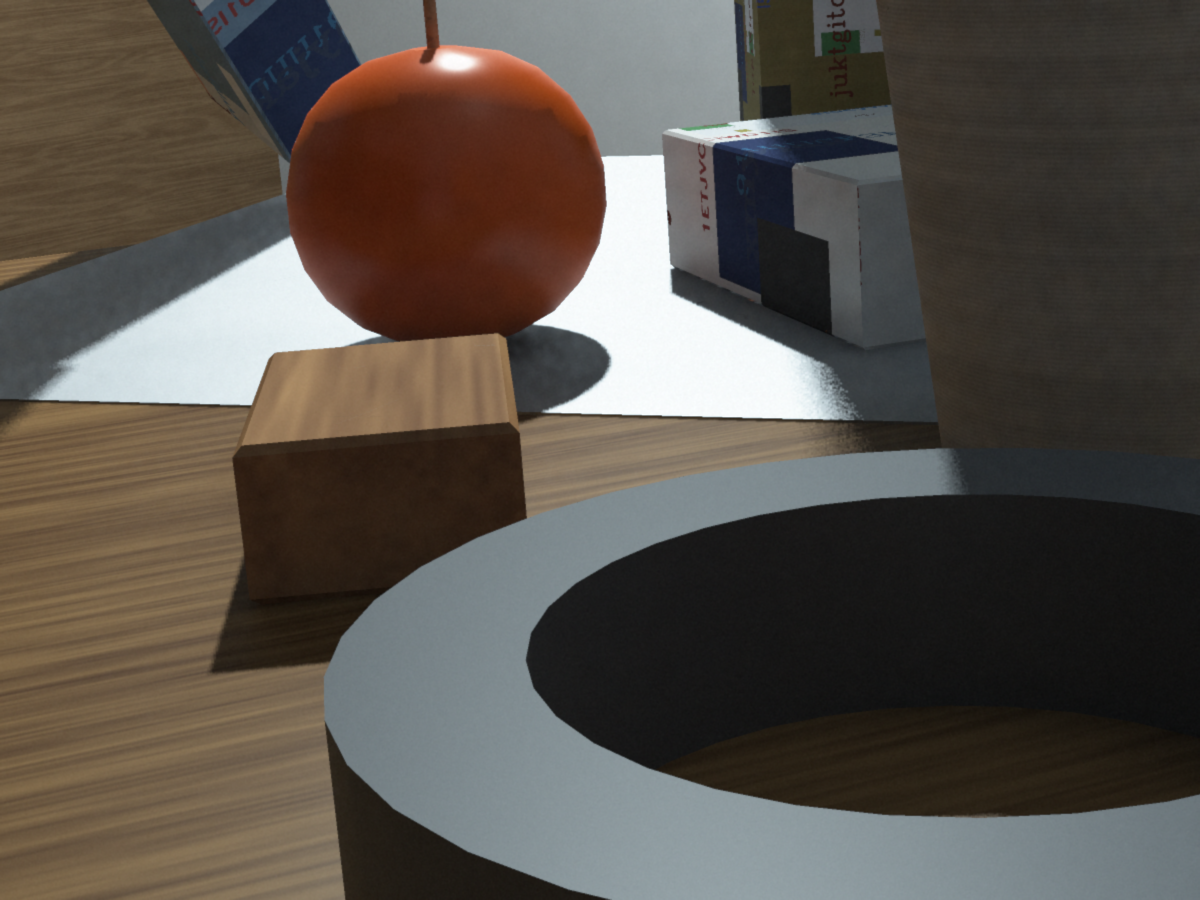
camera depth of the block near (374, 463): 264 mm.
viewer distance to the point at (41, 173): 4153 mm.
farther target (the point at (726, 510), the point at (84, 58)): The point at (84, 58).
